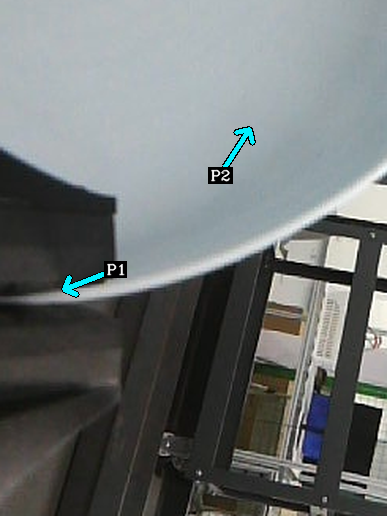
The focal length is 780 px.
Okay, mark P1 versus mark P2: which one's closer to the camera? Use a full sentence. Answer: Between mark P1 and mark P2, the lens is nearest to mark P1.
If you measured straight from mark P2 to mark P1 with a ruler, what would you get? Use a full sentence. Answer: The actual distance between mark P2 and mark P1 is close to 6.2 centimetres.
